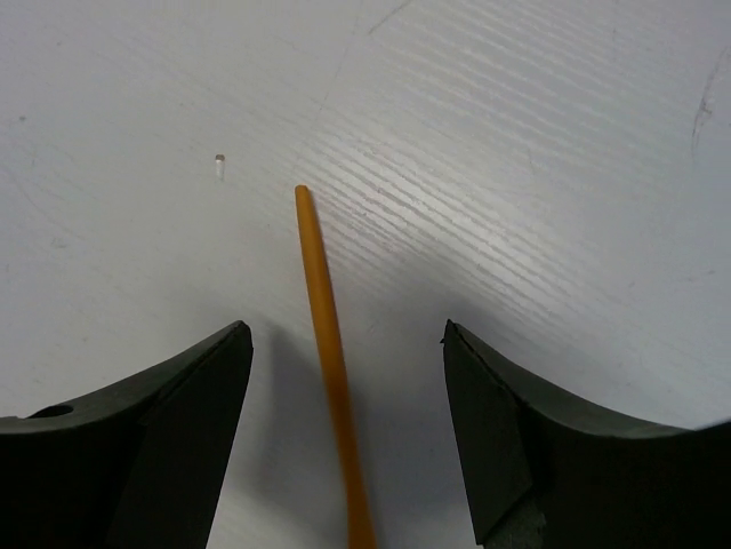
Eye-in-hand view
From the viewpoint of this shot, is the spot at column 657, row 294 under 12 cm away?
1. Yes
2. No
2
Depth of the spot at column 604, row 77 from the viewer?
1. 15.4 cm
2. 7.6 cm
1
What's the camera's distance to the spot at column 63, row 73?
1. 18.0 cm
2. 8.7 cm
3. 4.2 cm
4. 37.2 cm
1
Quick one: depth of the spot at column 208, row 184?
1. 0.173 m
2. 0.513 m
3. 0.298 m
1
